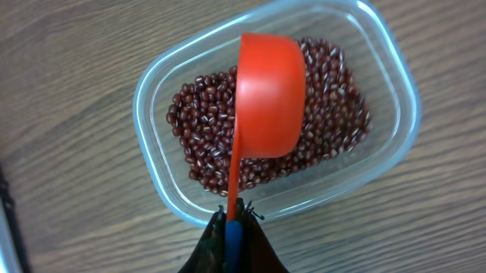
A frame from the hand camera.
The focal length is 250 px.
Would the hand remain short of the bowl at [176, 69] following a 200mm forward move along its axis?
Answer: No
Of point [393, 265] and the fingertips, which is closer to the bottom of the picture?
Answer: Point [393, 265]
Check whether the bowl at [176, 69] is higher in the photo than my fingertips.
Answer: Yes
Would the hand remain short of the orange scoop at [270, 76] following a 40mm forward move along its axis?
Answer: No
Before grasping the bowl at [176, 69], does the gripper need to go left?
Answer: Yes
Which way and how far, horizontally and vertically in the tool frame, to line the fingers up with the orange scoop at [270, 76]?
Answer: Right: 0.5in, then up: 2.0in
